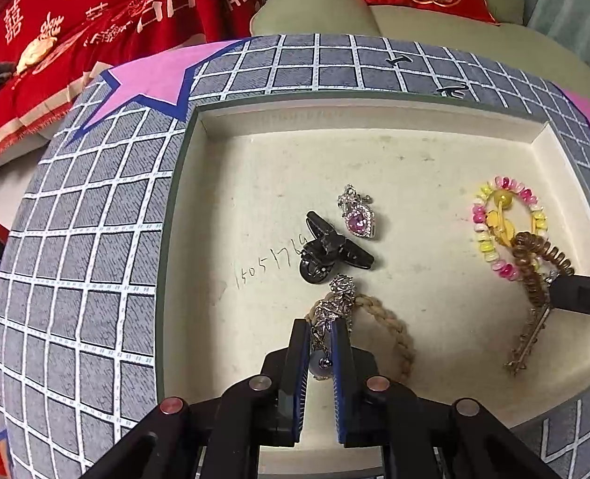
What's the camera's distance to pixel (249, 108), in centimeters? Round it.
About 18 cm from the camera.

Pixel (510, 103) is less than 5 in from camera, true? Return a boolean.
false

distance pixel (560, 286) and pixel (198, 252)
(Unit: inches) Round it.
It comes to 8 in.

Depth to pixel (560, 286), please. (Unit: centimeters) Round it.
That's 11 cm.

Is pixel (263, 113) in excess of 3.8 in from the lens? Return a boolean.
true

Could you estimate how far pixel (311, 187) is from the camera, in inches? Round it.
Somewhere near 7 in.

